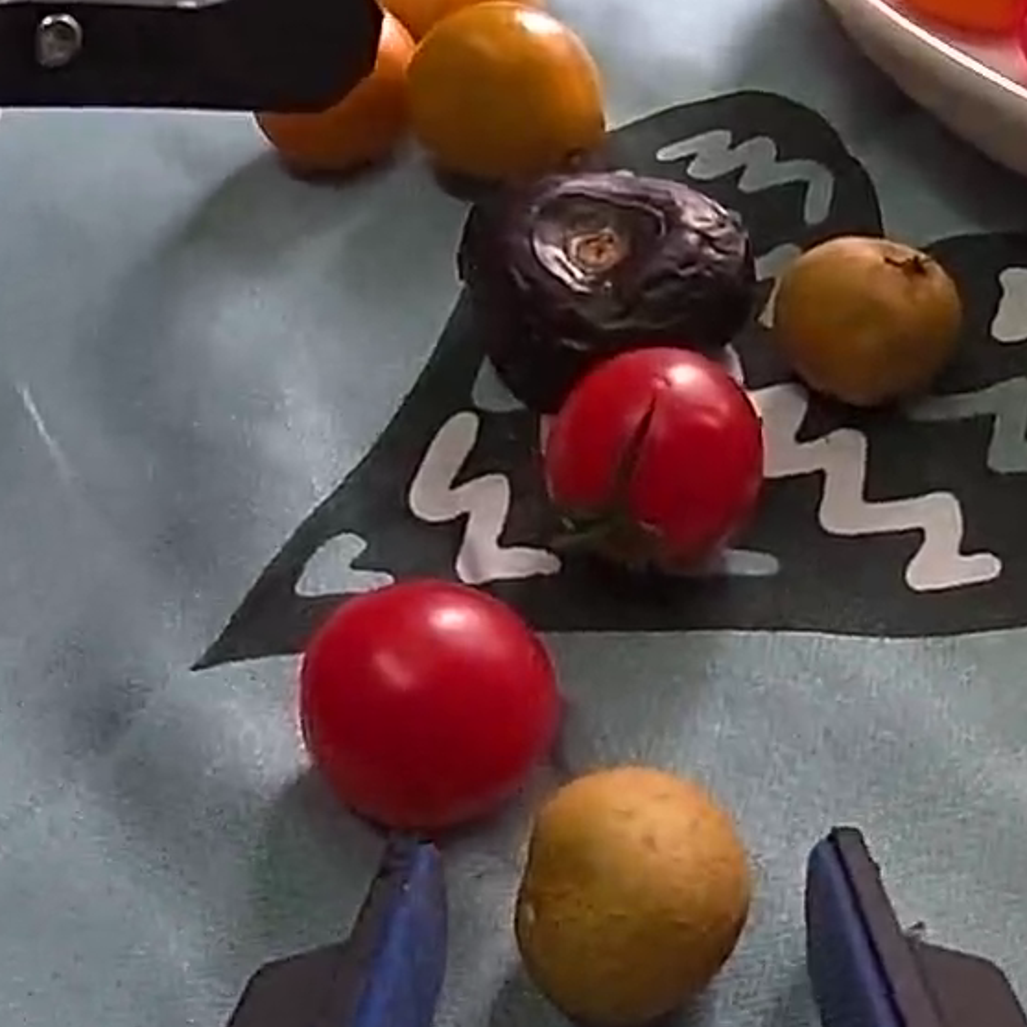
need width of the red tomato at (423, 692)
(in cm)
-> 3.1 cm
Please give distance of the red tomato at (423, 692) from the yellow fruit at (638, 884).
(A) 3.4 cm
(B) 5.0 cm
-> A
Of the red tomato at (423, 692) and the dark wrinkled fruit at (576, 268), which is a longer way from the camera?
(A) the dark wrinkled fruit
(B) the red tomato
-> A
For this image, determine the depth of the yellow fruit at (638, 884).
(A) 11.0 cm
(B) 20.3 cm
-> A
